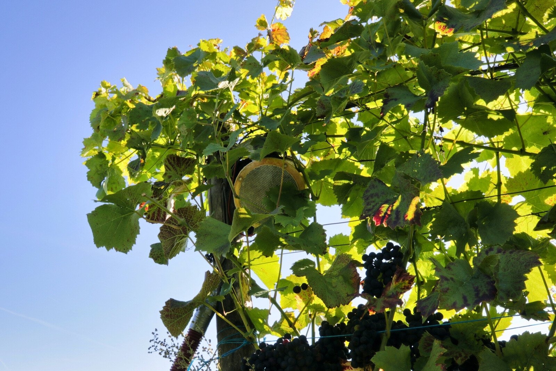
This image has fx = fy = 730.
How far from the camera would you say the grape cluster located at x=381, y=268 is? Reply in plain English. The range from the camera to the grape cluster located at x=381, y=268 is 1.81 metres.
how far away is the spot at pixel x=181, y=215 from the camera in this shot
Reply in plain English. In camera coordinates, the spot at pixel x=181, y=215 has a depth of 2.01 metres.
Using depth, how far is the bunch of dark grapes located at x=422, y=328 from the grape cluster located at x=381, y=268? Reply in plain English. Between the bunch of dark grapes located at x=422, y=328 and the grape cluster located at x=381, y=268, the distance is 0.17 metres.
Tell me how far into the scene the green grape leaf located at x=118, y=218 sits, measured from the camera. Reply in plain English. The depth at the green grape leaf located at x=118, y=218 is 1.91 metres.
